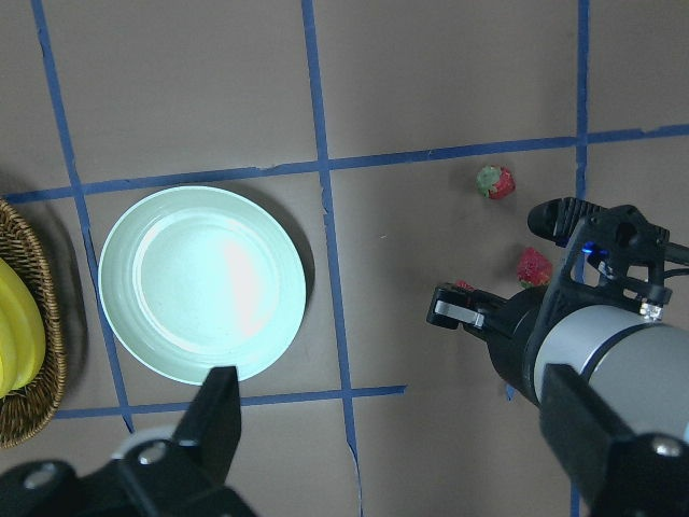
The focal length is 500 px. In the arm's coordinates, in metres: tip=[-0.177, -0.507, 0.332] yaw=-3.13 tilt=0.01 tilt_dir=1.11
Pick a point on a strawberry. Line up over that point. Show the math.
Strawberry: at (493, 180)
Going straight down, the gripper lands at: (373, 223)
Gap right in the image ≈ 0.105 m
Gap up in the image ≈ 0.042 m
Image right, in the arm's axes = (cos(yaw), sin(yaw)) = (cos(-3.13), sin(-3.13)) = (-1.000, -0.012)
Image up, in the arm's axes = (-sin(yaw), cos(yaw)) = (0.012, -1.000)
Move = gap right × image right + gap up × image up = 0.105 × (-1.000, -0.012) + 0.042 × (0.012, -1.000) = (-0.104, -0.043) m
Goal = tip + move = (-0.177, -0.507) + (-0.104, -0.043) = (-0.281, -0.550) m
Distance to move = √((-0.104)² + (-0.043)²) = 0.113 m
Lined up already (within 0.02 m)? 0.113 ≥ 0.02, so no
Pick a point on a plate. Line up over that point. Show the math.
Plate: at (201, 285)
Going straight down, the gripper lands at: (373, 223)
Gap right in the image ≈ -0.170 m
Gap up in the image ≈ -0.057 m
Image right, in the arm's axes = (cos(yaw), sin(yaw)) = (cos(-3.13), sin(-3.13)) = (-1.000, -0.012)
Image up, in the arm's axes = (-sin(yaw), cos(yaw)) = (0.012, -1.000)
Move = gap right × image right + gap up × image up = -0.170 × (-1.000, -0.012) + (-0.057) × (0.012, -1.000) = (0.169, 0.059) m
Goal = tip + move = (-0.177, -0.507) + (0.169, 0.059) = (-0.008, -0.448) m
Distance to move = √(0.169² + 0.059²) = 0.179 m
Lined up already (within 0.02 m)? 0.179 ≥ 0.02, so no
